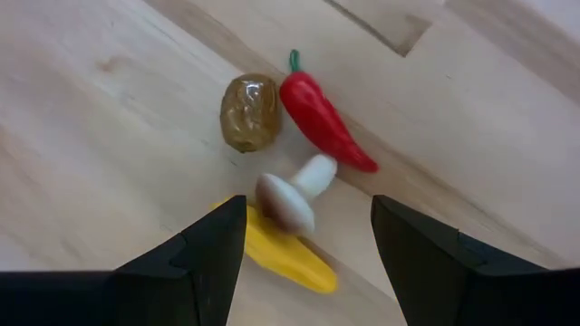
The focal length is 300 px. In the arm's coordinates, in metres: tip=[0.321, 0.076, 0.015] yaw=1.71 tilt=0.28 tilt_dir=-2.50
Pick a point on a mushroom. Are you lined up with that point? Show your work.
Mushroom: at (292, 194)
Going straight down, the gripper lands at: (317, 204)
Gap right in the picture ≈ -0.009 m
Gap up in the picture ≈ 0.005 m
Picture right, in the arm's axes = (cos(yaw), sin(yaw)) = (cos(1.71), sin(1.71)) = (-0.139, 0.990)
Picture up, in the arm's axes = (-sin(yaw), cos(yaw)) = (-0.990, -0.139)
Move = gap right × picture right + gap up × picture up = -0.009 × (-0.139, 0.990) + 0.005 × (-0.990, -0.139) = (-0.004, -0.010) m
Goal = tip + move = (0.321, 0.076) + (-0.004, -0.010) = (0.317, 0.066) m
Distance to move = √((-0.004)² + (-0.010)²) = 0.011 m
Lined up (within 0.02 m)? 0.011 < 0.02, so yes
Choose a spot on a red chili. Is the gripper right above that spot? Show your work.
Red chili: at (328, 124)
Going straight down, the gripper lands at: (317, 204)
Gap right in the picture ≈ 0.003 m
Gap up in the picture ≈ 0.032 m
Picture right, in the arm's axes = (cos(yaw), sin(yaw)) = (cos(1.71), sin(1.71)) = (-0.139, 0.990)
Picture up, in the arm's axes = (-sin(yaw), cos(yaw)) = (-0.990, -0.139)
Move = gap right × picture right + gap up × picture up = 0.003 × (-0.139, 0.990) + 0.032 × (-0.990, -0.139) = (-0.032, -0.001) m
Goal = tip + move = (0.321, 0.076) + (-0.032, -0.001) = (0.289, 0.075) m
Distance to move = √((-0.032)² + (-0.001)²) = 0.032 m
Lined up (within 0.02 m)? 0.032 ≥ 0.02, so no
